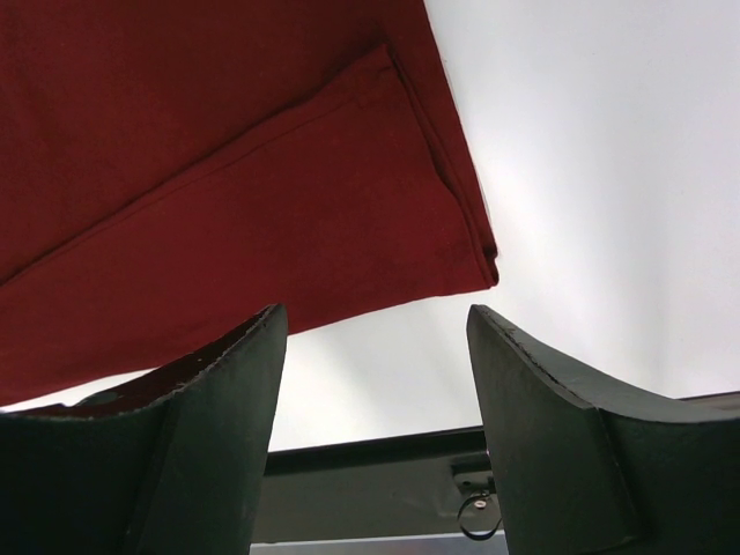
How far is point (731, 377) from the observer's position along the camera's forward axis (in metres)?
0.291

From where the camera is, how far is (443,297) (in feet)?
0.935

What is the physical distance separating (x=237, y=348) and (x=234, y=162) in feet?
0.577

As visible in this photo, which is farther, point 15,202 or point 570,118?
point 15,202

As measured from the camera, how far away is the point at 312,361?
1.092ft

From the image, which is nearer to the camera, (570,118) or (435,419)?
(570,118)

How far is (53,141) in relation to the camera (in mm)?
258

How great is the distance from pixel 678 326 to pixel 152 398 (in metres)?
0.307

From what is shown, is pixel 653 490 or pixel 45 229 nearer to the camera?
pixel 653 490

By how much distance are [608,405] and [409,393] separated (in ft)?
0.930

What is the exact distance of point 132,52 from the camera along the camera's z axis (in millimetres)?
226

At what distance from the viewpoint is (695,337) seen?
0.276 meters

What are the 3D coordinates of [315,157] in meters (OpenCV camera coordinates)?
(-0.032, -0.062, 0.244)

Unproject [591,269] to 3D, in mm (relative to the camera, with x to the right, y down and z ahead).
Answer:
(130, 0, 261)

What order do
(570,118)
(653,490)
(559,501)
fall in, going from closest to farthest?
(653,490), (559,501), (570,118)

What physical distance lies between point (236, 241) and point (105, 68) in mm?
114

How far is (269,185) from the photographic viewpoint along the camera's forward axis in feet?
0.840

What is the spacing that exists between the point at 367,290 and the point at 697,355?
0.222m

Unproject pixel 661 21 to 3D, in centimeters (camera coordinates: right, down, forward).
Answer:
(12.7, -10.9, 19.3)

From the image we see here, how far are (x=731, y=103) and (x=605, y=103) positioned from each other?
0.186 feet

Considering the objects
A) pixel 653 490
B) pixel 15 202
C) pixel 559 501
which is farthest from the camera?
pixel 15 202

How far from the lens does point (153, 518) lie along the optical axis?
64 millimetres

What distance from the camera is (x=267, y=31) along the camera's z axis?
0.697ft
